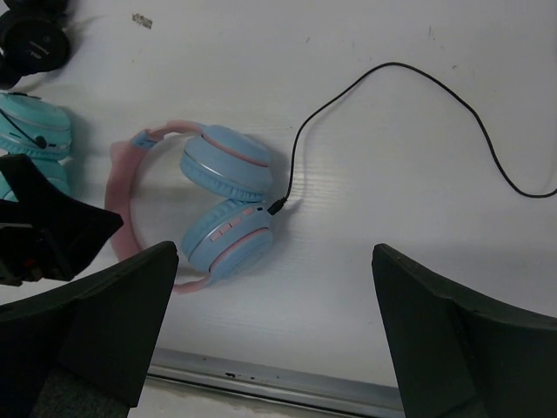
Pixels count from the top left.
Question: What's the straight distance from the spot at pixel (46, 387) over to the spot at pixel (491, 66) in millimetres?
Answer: 367

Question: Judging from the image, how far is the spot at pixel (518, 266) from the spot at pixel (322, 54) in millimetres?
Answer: 269

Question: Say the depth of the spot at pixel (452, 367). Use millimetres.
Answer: 78

